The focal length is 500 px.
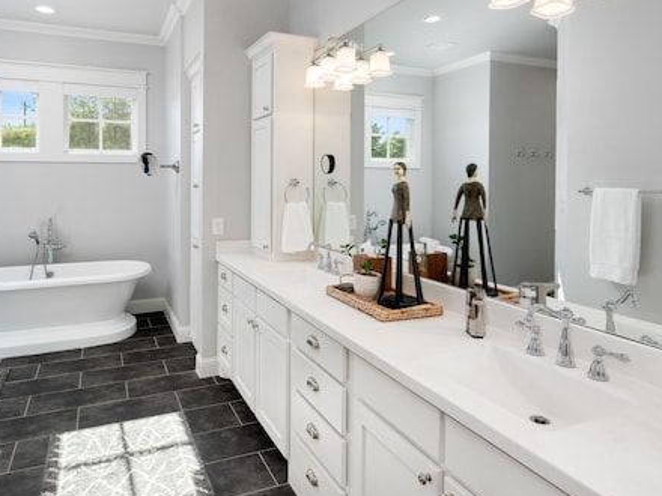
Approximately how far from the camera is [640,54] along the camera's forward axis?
1.33 meters

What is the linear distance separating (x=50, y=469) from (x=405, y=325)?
6.09 feet

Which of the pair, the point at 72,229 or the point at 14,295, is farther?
the point at 72,229

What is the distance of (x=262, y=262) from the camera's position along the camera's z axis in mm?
3178

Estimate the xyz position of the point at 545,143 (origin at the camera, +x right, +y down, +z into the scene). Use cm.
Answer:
(68, -33, 164)

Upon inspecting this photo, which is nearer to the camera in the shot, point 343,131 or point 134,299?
point 343,131

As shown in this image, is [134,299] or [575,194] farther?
[134,299]

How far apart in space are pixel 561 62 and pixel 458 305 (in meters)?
0.92

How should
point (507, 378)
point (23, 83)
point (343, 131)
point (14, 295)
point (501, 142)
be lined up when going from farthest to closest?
point (23, 83) > point (14, 295) > point (343, 131) > point (501, 142) > point (507, 378)

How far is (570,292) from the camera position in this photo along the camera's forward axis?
5.10 feet

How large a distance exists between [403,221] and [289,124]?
145cm

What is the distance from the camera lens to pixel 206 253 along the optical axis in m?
3.46

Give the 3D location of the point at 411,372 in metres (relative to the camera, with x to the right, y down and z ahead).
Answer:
(0.21, 0.32, 1.31)

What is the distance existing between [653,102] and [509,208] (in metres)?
0.57

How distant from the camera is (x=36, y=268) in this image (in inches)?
182

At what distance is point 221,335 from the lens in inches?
132

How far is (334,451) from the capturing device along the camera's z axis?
1.74 m

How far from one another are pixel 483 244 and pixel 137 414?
2.23m

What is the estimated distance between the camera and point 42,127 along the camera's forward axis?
4645mm

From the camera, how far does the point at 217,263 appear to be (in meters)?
3.45

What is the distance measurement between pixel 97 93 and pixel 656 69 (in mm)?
4818

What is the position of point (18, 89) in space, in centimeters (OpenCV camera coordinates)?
(-293, -149, 452)

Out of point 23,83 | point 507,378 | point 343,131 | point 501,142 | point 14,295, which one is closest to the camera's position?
point 507,378
